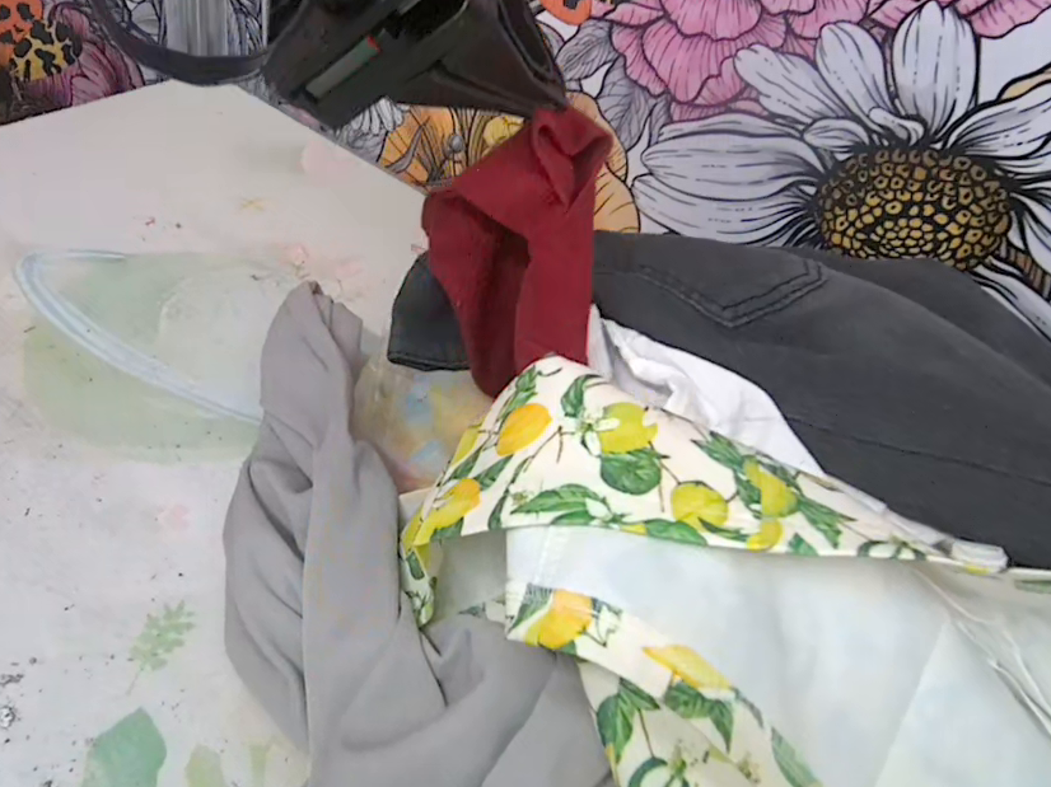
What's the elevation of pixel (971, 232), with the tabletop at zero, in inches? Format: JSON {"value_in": 5.1}
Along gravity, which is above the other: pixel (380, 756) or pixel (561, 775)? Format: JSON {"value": "pixel (561, 775)"}
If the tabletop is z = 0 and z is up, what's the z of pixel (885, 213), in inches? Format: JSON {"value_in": 4.7}
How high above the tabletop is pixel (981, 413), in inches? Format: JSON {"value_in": 5.1}
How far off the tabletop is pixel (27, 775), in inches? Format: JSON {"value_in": 0.0}
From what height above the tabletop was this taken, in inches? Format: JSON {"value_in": 13.4}
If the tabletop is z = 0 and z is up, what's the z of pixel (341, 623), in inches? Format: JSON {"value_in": 2.1}
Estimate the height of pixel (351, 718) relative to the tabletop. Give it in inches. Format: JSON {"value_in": 2.0}
